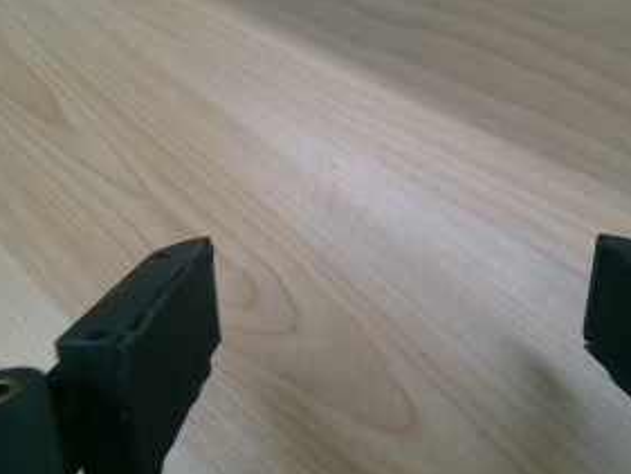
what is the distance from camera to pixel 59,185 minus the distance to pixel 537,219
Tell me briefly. The difference in camera distance, pixel 59,185 minus pixel 537,219, is 3.3 cm.
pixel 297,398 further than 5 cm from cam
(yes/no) Yes
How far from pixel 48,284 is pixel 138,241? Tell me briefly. The vector from pixel 138,241 to pixel 48,284 has a length of 2.6 cm.
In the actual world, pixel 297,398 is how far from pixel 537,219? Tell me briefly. The actual distance between pixel 297,398 and pixel 537,219 is close to 7.9 cm.
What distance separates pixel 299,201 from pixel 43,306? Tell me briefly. The Euclidean distance from pixel 299,201 to pixel 43,306 measures 7.5 cm.
